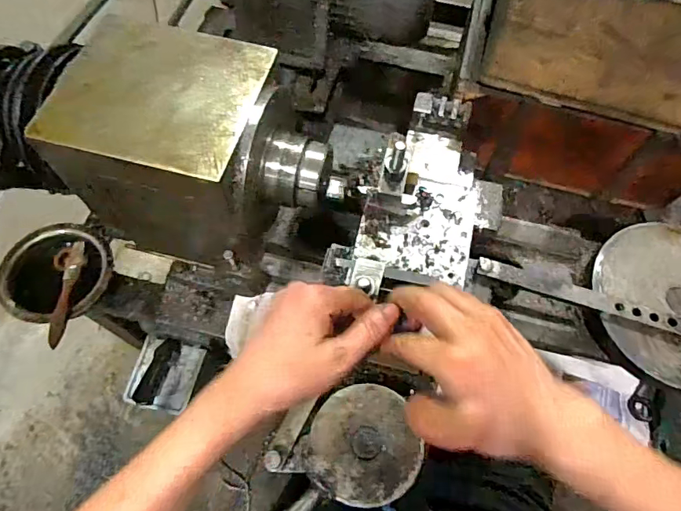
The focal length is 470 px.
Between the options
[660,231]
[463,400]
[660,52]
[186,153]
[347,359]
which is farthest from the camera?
[660,231]

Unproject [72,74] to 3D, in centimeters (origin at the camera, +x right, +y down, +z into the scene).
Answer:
(-23.6, -16.0, 42.1)

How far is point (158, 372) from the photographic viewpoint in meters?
0.64

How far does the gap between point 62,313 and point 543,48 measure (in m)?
0.64

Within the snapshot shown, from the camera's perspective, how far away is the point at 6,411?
4.349 feet

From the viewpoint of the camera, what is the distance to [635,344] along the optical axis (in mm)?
487

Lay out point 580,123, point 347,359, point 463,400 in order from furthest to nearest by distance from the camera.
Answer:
point 580,123 → point 347,359 → point 463,400

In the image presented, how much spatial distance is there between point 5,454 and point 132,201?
1.19 m

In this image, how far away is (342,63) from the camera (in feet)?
2.34

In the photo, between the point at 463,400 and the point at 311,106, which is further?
the point at 311,106

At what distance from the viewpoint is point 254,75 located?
427mm

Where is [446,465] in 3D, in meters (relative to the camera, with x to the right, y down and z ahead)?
(0.126, 0.250, 0.557)

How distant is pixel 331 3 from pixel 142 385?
1.792ft

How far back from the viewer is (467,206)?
1.612 feet

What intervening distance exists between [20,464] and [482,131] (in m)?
1.37

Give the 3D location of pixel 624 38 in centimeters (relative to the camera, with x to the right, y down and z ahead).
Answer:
(29.6, -22.6, 48.0)

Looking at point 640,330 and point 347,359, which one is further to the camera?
point 640,330

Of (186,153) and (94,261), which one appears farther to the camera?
(94,261)

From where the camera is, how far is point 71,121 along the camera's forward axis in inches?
15.64

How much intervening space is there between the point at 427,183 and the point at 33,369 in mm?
1377

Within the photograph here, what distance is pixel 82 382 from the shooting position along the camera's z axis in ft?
4.34

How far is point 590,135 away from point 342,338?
0.51 metres

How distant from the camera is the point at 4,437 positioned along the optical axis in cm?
131.0
